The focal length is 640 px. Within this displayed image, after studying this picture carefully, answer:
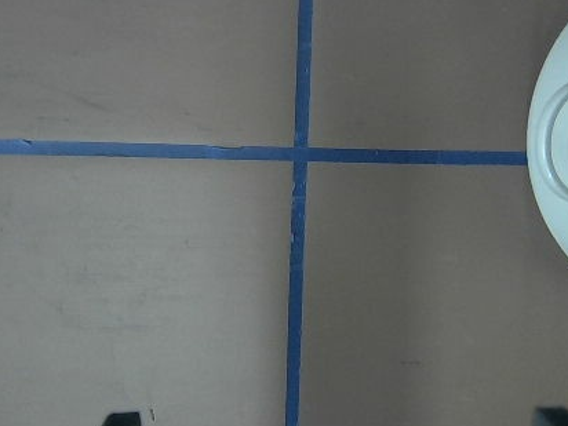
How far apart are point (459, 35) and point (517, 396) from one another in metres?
0.27

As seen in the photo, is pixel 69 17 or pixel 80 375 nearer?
pixel 69 17

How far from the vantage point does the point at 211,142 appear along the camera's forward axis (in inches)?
17.51

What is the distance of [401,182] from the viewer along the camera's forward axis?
0.45m

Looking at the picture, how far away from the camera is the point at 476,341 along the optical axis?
1.550 ft

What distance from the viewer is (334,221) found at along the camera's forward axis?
456 mm

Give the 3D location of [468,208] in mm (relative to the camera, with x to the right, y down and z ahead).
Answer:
(132, -3, 457)

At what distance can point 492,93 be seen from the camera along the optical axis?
1.460 feet

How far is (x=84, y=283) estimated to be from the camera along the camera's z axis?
0.46m

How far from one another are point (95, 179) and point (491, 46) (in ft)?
0.96

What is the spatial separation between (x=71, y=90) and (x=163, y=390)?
8.86 inches

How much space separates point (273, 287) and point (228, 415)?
10.2 centimetres

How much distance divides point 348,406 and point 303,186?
16.7cm

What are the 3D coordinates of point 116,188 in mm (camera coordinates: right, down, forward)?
(-118, -18, 448)

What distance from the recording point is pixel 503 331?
0.47m

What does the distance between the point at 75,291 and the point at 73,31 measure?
182 millimetres

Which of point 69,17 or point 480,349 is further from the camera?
point 480,349

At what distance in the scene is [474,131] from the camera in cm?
44.9

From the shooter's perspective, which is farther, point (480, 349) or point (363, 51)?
point (480, 349)

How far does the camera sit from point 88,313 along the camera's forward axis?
0.46 metres

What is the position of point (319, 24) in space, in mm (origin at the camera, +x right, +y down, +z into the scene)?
(24, -130, 434)
